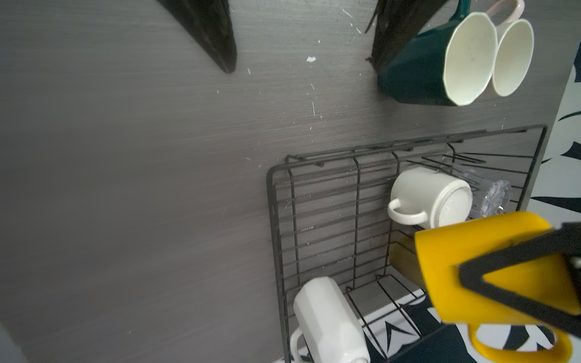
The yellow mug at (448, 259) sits 17.5 centimetres from the camera.
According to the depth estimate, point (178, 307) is 29.1 centimetres from the camera.
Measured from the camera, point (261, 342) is 37.3 centimetres away.
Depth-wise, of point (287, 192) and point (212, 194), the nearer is point (212, 194).
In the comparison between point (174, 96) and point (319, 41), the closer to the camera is point (174, 96).
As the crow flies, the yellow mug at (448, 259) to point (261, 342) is 35.6 centimetres.
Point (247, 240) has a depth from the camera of 30.1 centimetres.
